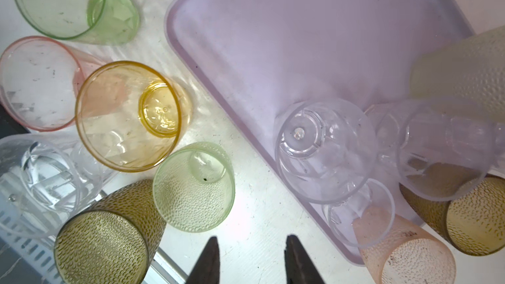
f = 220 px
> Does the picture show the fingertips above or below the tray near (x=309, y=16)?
Below.
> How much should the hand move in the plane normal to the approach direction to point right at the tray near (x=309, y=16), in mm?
63 mm right and 76 mm up.
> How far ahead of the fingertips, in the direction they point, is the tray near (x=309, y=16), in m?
0.215 m.
